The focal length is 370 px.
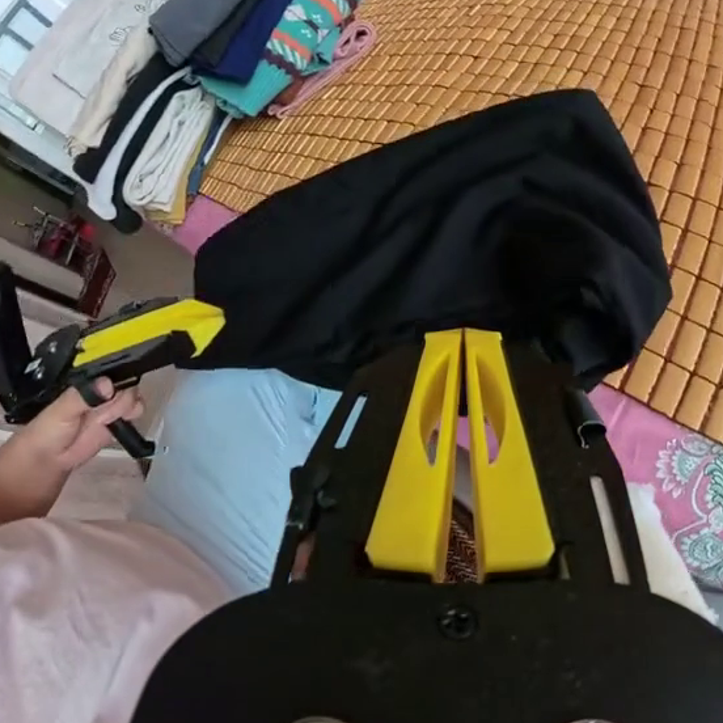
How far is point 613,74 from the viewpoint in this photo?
1.013ft

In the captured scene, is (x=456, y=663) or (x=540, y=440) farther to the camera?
(x=540, y=440)

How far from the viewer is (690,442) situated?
0.722 ft

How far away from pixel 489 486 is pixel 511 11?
30.10 inches

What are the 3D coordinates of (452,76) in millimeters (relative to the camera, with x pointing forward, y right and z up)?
(443, 113, 432)

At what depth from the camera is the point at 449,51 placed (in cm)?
46.4

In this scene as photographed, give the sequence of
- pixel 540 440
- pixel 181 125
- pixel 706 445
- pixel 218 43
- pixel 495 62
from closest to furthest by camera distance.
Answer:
pixel 540 440
pixel 706 445
pixel 495 62
pixel 218 43
pixel 181 125

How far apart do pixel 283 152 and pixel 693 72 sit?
2.206 feet

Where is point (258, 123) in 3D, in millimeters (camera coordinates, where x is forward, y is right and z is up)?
(703, -253, 502)

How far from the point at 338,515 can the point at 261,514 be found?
14.36 inches

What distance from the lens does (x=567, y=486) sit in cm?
6.2

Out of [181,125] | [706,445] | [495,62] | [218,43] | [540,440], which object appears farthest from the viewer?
[181,125]

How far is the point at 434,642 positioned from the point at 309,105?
2.575 feet

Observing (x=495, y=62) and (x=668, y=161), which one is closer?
(x=668, y=161)

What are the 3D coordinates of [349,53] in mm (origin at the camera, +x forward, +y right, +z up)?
(578, -65, 598)

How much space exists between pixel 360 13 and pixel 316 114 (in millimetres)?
440

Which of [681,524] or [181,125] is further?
[181,125]

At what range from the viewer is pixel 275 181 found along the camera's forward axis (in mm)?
589

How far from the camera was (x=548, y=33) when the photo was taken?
37.4 centimetres

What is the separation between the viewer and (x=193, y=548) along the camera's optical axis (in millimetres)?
349

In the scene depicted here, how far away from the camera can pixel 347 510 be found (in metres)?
0.070

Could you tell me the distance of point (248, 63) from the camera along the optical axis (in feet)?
1.699

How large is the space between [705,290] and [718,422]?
0.405 feet
